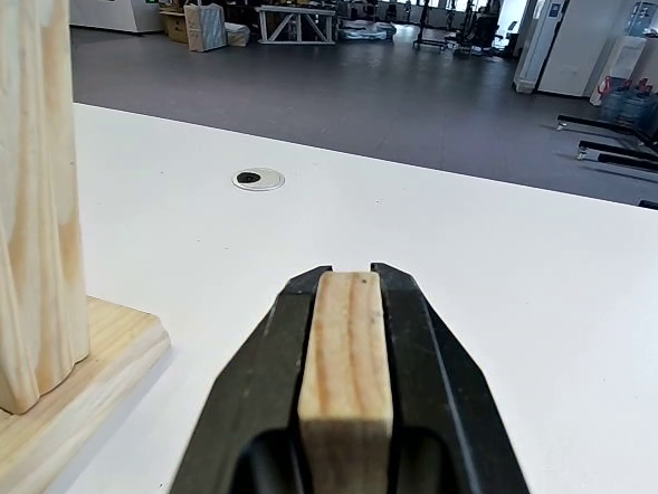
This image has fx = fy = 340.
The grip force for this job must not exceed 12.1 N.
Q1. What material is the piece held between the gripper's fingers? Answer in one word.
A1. Wood

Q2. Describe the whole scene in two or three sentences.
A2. A black two-fingered gripper holds a pale wooden piece above a white tabletop, with more pale wooden parts standing at the left. Beyond the table is a large room with a grey floor, with various equipment and boxes in the background.

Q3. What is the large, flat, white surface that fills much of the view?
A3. It is a tabletop.

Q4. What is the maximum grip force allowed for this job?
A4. The maximum grip force allowed is 12.1 N.

Q5. Check if the short pale wooden crossbar at [346, 354] is closer to camera than the point at [589, 345]. (Y/N)
A5. Y

